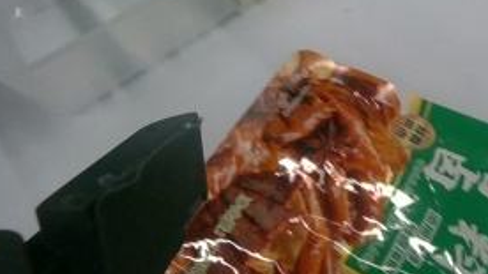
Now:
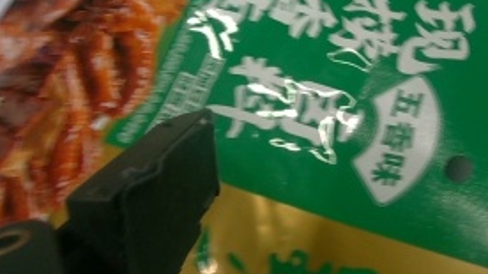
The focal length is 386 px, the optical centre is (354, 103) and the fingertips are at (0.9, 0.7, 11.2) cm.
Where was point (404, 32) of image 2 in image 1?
out of view
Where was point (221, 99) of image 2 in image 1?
[443, 253]
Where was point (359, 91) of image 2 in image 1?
out of view
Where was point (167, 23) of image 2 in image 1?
[393, 173]
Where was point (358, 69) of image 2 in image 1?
out of view
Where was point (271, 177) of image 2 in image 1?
out of view
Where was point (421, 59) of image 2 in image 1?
out of view
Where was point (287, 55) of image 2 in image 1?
out of view
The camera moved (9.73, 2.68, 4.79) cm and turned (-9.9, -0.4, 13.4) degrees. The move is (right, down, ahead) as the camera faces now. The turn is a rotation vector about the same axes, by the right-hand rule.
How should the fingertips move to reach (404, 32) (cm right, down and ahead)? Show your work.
Same point in image 1: out of view, so can't triangulate
Depth by eye ≈ 12.9 cm
Right of the camera = (x - centre x) · depth / focal length = (404 - 354) · 12.9 / 386 = 1.7 cm
Down from the camera = (y - centre y) · depth / focal length = (32 - 103) · 12.9 / 386 = -2.4 cm
Offset = (right, down, depth) - fingertips = (1.7, -2.4, 12.9) - (0.9, 0.7, 11.2) = (0.8, -3.1, 1.7) cm
Is that point where the fingertips would close? no
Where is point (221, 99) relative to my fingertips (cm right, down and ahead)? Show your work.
Same point in image 1: (443, 253)
Lens distortion: small
Without the rotation = (443, 253) rotated by (9.9, 0.4, -13.4) degrees = (465, 158)
Disparity in x = 465 - 221 = 244 px
Pixels from centre = 465 - 354 = 111 px
Depth = (focal length · move right - pixels from centre · move ahead) / disparity = (386 · 9.73 - 111 · 4.79) / 244 = (3755.78 - 531.69) / 244 = 3224.09 / 244 = 13.2 cm
Right of the camera = (x - centre x) · depth / focal length = (221 - 354) · 13.2 / 386 = -4.5 cm
Down from the camera = (y - centre y) · depth / focal length = (99 - 103) · 13.2 / 386 = -0.1 cm
Offset = (right, down, depth) - fingertips = (-4.5, -0.1, 13.2) - (0.9, 0.7, 11.2) = (-5.4, -0.8, 2.0) cm
Is that point where the fingertips would close? no
